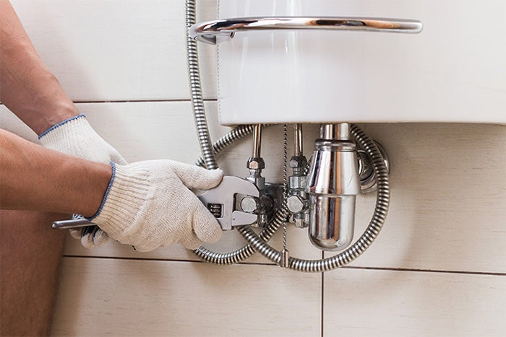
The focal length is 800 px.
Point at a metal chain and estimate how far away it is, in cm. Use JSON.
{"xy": [284, 195], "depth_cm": 113.2}
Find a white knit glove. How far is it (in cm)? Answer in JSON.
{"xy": [83, 149], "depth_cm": 112.4}
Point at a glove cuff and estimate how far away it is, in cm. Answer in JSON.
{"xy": [123, 198], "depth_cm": 104.3}
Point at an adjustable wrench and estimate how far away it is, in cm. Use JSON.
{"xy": [212, 200], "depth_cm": 110.6}
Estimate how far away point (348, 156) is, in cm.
101.2
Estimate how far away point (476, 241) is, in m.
1.13
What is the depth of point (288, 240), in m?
1.19
